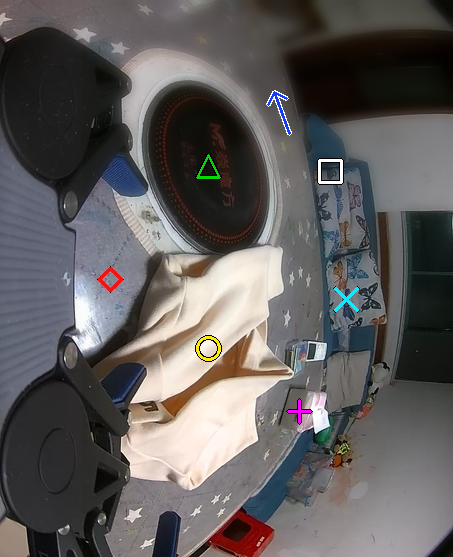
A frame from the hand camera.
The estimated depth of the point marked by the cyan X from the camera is 180.2 cm.
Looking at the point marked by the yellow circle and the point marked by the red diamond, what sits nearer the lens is the point marked by the red diamond.
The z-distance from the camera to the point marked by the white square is 155.0 cm.
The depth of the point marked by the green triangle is 28.6 cm.
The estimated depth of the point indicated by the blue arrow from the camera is 42.6 cm.
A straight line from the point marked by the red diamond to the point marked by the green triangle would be 17.8 cm long.
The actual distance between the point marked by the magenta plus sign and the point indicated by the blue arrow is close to 65.4 cm.
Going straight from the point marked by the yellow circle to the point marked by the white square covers 176.9 cm.
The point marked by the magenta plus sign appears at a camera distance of 44.5 cm.
